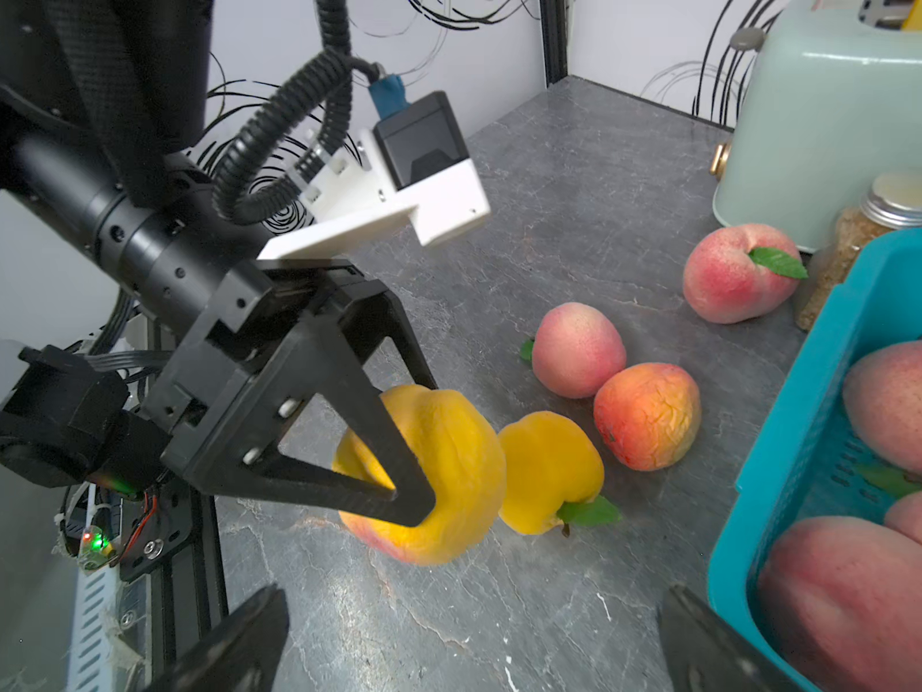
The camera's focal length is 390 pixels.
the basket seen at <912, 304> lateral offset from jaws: 10.7 inches right
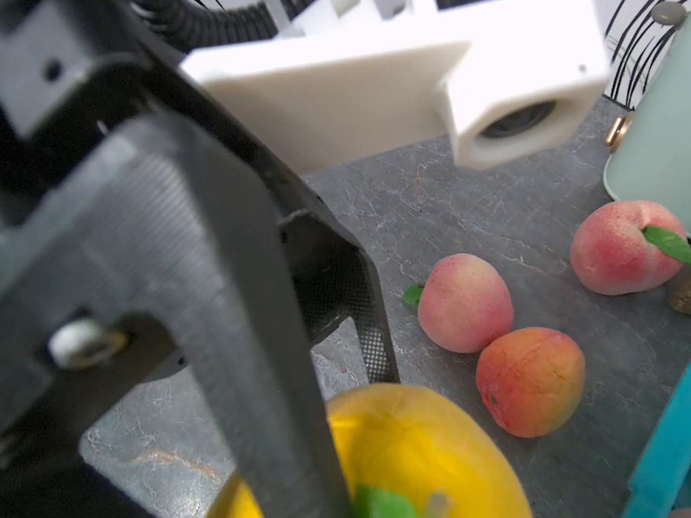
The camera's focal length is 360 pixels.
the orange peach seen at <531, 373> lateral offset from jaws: 3.6 inches right
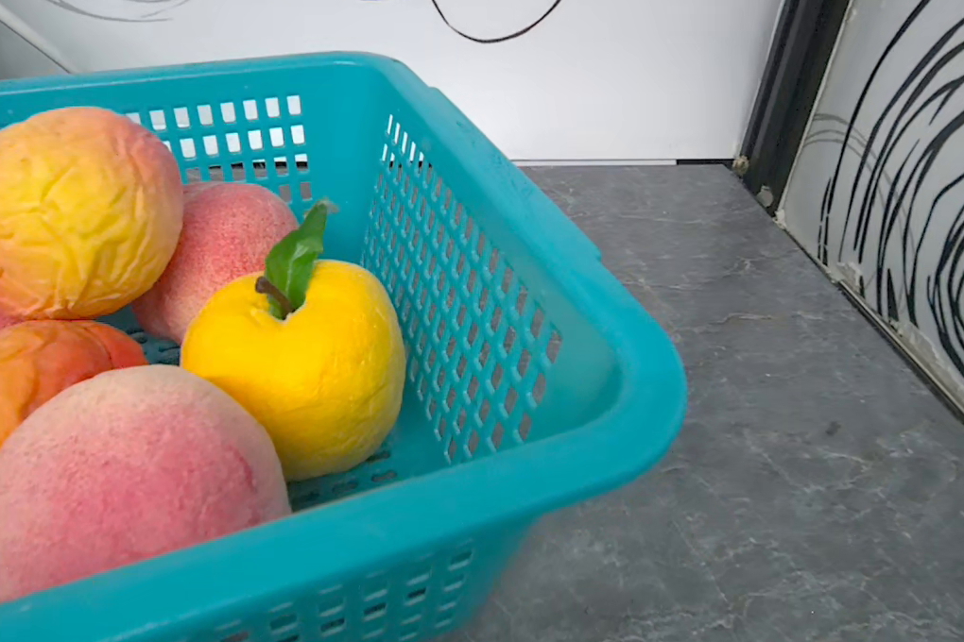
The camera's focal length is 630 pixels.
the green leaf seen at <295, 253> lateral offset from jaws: 1.9 inches left
